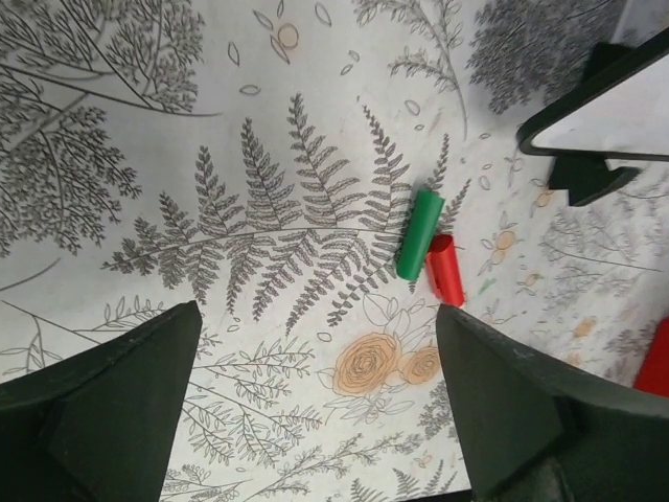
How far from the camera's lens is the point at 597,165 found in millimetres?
213

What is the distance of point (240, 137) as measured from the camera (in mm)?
155

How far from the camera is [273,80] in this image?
15.2 cm

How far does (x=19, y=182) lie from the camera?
130 mm

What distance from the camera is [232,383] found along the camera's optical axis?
7.86 inches

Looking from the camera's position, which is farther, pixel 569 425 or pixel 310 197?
pixel 310 197

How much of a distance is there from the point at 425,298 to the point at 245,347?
96mm

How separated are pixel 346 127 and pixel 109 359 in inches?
4.66

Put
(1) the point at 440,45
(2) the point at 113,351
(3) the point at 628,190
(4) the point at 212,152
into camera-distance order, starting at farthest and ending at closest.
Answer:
(3) the point at 628,190 → (1) the point at 440,45 → (4) the point at 212,152 → (2) the point at 113,351

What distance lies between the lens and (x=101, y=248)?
149 millimetres

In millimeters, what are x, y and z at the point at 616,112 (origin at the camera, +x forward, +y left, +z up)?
(166, -103, 51)

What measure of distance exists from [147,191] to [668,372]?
426 mm

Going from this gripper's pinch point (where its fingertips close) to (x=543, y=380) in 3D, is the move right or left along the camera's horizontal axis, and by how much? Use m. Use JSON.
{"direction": "right", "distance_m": 0.045}

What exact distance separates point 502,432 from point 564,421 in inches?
1.04

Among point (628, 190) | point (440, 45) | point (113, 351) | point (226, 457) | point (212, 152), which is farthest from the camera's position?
point (628, 190)

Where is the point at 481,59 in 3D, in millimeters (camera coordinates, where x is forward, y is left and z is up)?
(186, -60, 79)

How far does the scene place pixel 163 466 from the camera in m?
0.112

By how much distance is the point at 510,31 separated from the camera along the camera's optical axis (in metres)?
0.187

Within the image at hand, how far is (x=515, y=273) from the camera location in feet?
0.849

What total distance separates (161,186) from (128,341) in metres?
0.065

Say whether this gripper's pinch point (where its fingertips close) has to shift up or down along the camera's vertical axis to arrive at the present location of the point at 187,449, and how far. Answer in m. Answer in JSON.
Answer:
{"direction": "down", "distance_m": 0.071}

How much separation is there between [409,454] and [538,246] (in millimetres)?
154

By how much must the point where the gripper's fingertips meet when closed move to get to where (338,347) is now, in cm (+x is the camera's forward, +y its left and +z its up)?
(7.1, -0.8, -2.7)

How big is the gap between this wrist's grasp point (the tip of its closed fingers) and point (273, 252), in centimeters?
4.1

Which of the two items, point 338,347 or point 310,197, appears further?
point 338,347

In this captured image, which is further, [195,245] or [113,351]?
[195,245]

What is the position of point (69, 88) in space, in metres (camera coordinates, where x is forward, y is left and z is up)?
(0.127, 0.076, 0.047)
